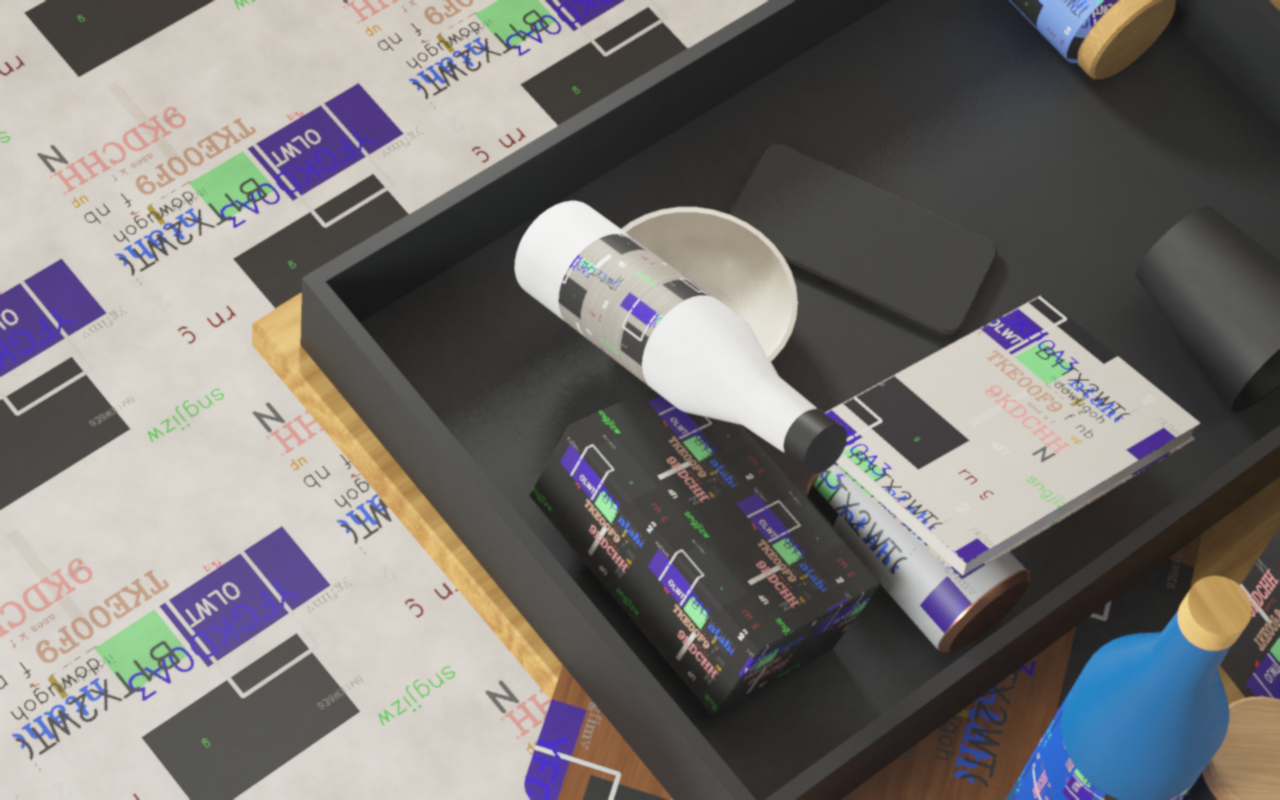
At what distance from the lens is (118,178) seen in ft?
9.443

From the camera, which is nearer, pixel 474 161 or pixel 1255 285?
pixel 1255 285

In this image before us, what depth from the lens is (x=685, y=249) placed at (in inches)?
69.90

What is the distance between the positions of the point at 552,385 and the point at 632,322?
0.403 ft

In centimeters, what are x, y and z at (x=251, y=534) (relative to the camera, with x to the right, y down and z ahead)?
(-35.1, 12.1, 271.3)

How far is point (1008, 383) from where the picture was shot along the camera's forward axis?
1690 mm

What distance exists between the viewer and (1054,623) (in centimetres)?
165.3

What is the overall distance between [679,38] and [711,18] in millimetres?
43

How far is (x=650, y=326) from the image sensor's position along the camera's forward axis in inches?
63.81

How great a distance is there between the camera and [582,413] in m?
1.731

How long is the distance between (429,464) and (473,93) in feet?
4.447

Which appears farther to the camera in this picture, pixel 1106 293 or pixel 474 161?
pixel 474 161

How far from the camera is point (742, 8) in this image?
10.039 ft

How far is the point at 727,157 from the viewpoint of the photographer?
1.828 metres

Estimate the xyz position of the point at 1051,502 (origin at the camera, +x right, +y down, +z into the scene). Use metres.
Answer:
(0.223, 0.056, 1.627)

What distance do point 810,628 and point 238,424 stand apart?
1.253m

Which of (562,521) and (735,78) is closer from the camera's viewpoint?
(562,521)

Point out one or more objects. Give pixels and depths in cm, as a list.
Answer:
- bottle (1144, 709): 143.9 cm
